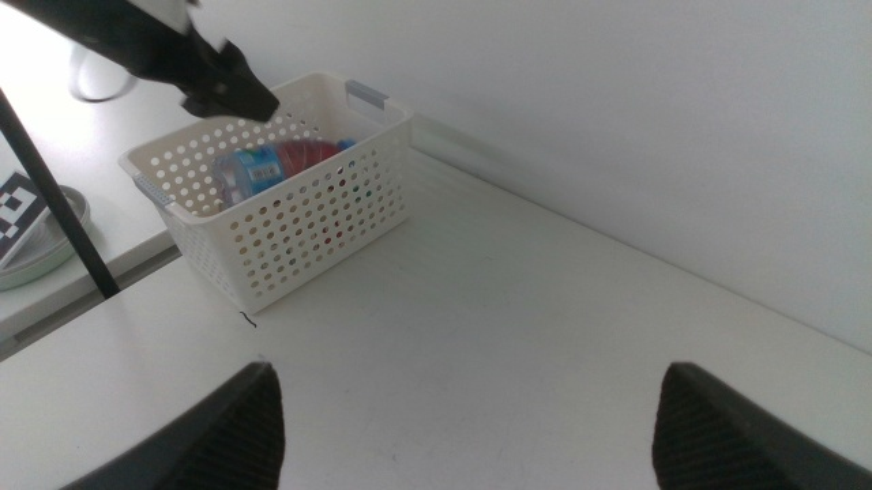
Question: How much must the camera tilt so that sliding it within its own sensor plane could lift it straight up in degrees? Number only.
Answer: 40

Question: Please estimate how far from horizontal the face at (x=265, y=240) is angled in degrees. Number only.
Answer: 84

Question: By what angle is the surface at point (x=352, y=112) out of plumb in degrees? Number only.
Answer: 5

